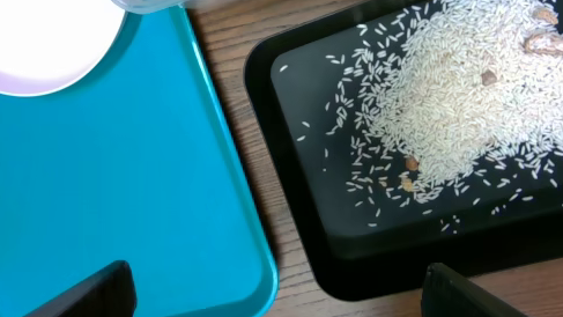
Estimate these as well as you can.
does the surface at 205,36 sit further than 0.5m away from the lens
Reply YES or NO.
NO
